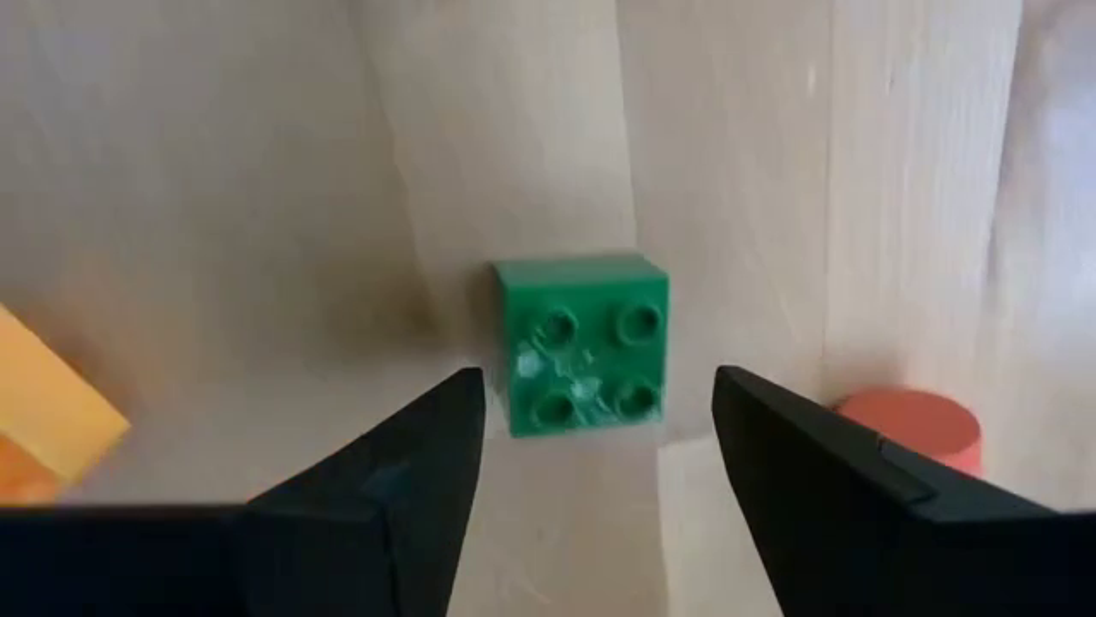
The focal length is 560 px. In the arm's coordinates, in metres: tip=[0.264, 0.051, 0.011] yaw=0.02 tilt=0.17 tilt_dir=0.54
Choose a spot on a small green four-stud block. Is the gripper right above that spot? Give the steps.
Small green four-stud block: pixel (581, 348)
Spot straight below the gripper: (600, 401)
Offset right in the image ≈ -0.004 m
Offset up in the image ≈ 0.012 m
Image right, in the arm's axes = (cos(yaw), sin(yaw)) = (cos(0.02), sin(0.02)) = (1.000, 0.020)
Image up, in the arm's axes = (-sin(yaw), cos(yaw)) = (-0.020, 1.000)
Move = offset right * image right + offset up * image up = -0.004 * (1.000, 0.020) + 0.012 * (-0.020, 1.000) = (-0.004, 0.012) m
New position = tip + move = (0.264, 0.051) + (-0.004, 0.012) = (0.260, 0.063) m
Distance to move = sqrt((-0.004)^2 + 0.012^2) = 0.013 m
Lined up (within 0.02 m)? 0.013 < 0.02, so yes
